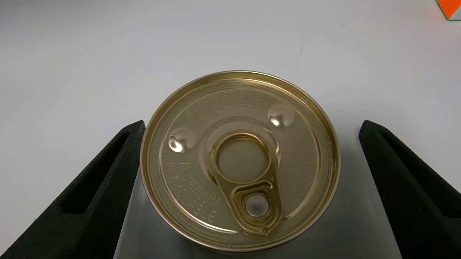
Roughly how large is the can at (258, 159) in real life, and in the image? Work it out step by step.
Actual size ≈ 6.9 cm
Edges: (140, 167), (339, 155)
Size in the image = √((339 - 140)² + (167 - 155)²) = 199 px
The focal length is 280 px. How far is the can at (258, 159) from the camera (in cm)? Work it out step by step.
Distance = focal length × actual size / size in the image = 280 × 6.9 / 199 = 9.7 cm
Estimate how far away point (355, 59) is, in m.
0.17
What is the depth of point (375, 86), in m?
0.16
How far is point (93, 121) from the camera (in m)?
0.15
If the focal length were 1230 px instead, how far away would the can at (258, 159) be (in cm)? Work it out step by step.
Distance = focal length × actual size / size in the image = 1230 × 6.9 / 199 = 42.6 cm
